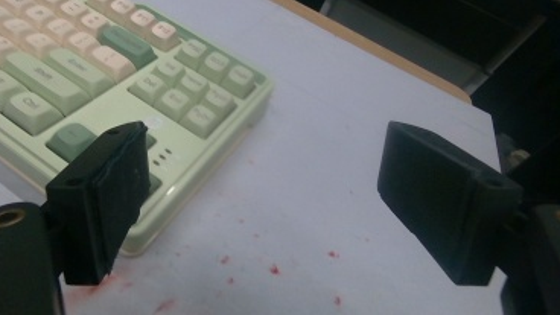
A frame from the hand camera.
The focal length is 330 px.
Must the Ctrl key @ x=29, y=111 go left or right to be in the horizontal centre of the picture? right
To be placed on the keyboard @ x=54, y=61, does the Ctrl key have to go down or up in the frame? up
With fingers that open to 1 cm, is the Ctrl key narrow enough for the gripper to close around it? no
